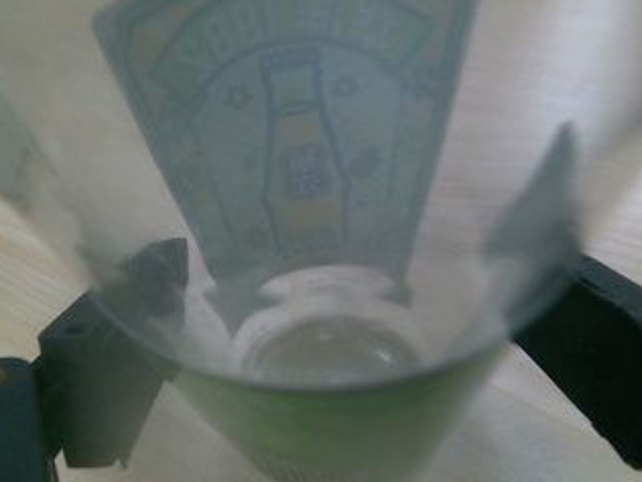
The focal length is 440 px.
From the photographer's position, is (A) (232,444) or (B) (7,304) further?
(B) (7,304)

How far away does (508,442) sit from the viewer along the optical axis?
12.6 cm

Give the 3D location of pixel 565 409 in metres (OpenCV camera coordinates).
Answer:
(0.072, 0.049, 0.130)

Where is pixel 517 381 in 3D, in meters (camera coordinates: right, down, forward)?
(0.057, 0.041, 0.129)

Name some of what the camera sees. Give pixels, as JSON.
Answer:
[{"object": "bottle", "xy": [307, 200]}]

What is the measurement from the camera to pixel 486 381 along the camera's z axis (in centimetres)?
12.4

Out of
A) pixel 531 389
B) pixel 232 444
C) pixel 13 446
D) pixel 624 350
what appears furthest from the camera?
pixel 531 389

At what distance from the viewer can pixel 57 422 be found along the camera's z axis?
0.065m

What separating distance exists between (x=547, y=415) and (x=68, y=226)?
18.2cm

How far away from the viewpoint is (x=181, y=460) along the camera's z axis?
12.5cm

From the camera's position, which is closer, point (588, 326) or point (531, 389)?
point (588, 326)

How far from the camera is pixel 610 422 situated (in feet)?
0.242

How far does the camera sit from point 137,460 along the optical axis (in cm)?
12.6

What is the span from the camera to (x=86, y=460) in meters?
0.069

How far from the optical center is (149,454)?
127mm

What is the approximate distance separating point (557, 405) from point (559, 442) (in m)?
0.010
